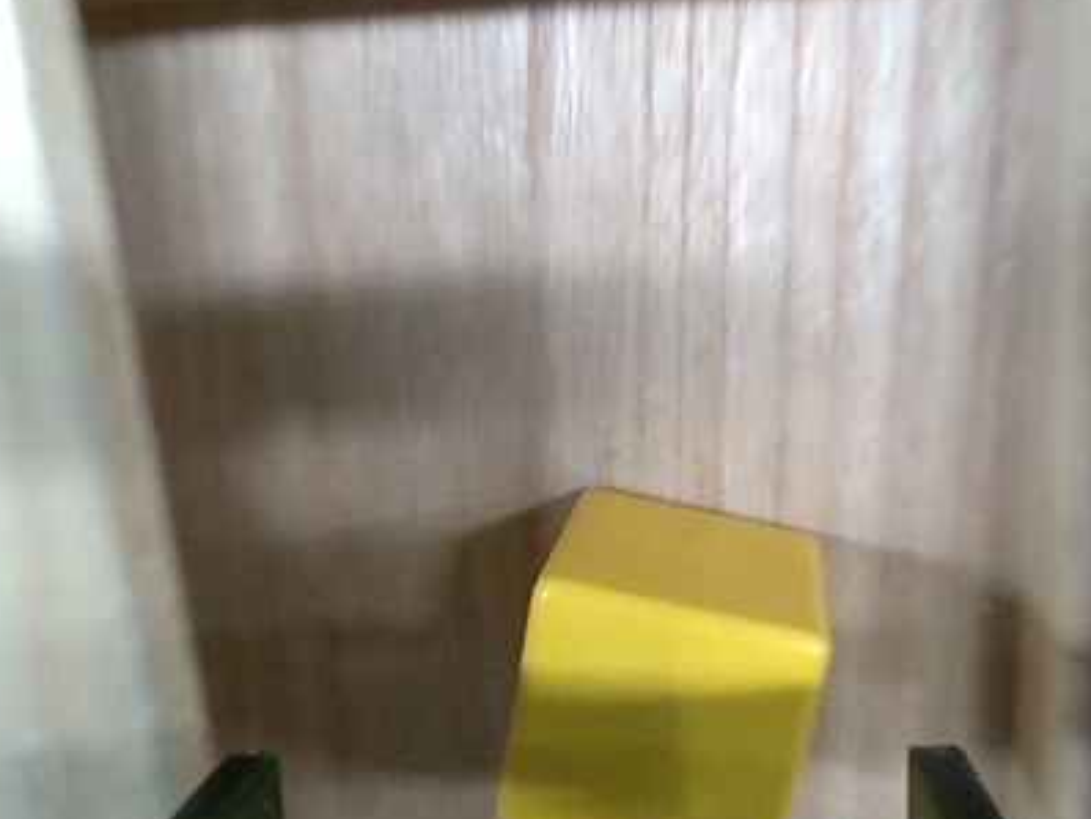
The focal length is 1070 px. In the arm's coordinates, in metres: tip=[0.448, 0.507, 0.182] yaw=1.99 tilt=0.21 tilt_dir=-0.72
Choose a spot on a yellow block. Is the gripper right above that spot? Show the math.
Yellow block: pixel (674, 663)
Where the gripper would land: (596, 768)
Error right in the picture ≈ 0.013 m
Error up in the picture ≈ 0.018 m
Picture right, in the arm's axes = (cos(yaw), sin(yaw)) = (cos(1.99), sin(1.99)) = (-0.407, 0.913)
Picture up, in the arm's axes = (-sin(yaw), cos(yaw)) = (-0.913, -0.407)
Move = error right × picture right + error up × picture up = 0.013 × (-0.407, 0.913) + 0.018 × (-0.913, -0.407) = (-0.022, 0.005) m
Target = tip + move = (0.448, 0.507) + (-0.022, 0.005) = (0.426, 0.512) m
Length of the move = √((-0.022)² + 0.005²) = 0.023 m
Lined up (within 0.02 m)? 0.023 ≥ 0.02, so no
